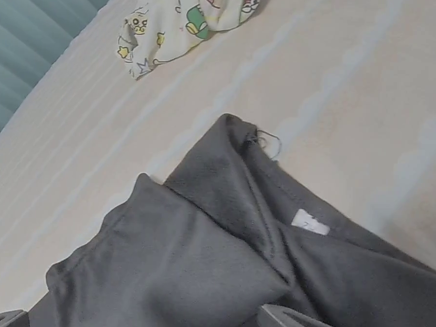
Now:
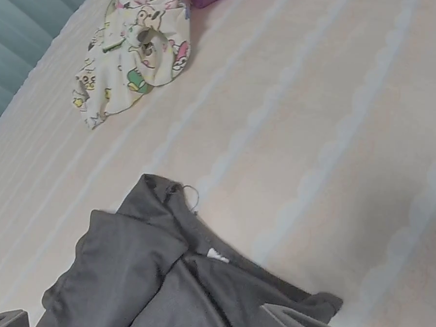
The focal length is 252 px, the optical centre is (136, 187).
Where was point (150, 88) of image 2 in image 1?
[212, 33]
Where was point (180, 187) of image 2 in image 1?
[256, 133]
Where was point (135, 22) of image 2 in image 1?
out of view
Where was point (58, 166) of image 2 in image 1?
[92, 120]
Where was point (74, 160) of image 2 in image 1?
[112, 112]
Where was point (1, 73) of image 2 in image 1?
[43, 44]
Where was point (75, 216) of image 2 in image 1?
[105, 171]
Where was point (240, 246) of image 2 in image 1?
[346, 208]
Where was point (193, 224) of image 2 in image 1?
[275, 176]
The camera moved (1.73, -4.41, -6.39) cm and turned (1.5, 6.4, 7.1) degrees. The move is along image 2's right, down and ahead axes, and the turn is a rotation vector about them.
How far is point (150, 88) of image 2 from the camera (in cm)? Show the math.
Same point in image 1: (212, 33)
Lens distortion: too large to triangulate
Depth by eye ≈ 34.4 cm
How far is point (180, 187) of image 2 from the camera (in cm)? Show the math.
Same point in image 1: (256, 133)
Lens distortion: too large to triangulate
Depth by eye ≈ 24.3 cm
